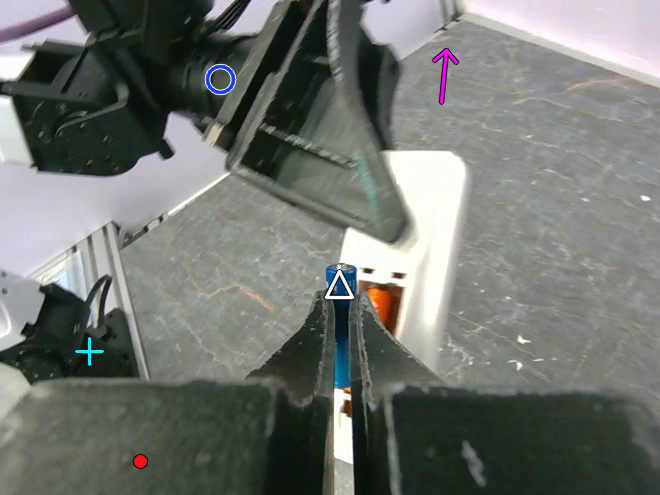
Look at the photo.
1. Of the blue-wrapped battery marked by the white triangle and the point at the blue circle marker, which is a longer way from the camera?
The point at the blue circle marker
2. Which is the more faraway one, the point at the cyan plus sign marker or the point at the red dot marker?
The point at the cyan plus sign marker
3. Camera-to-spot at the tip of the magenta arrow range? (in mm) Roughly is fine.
728 millimeters
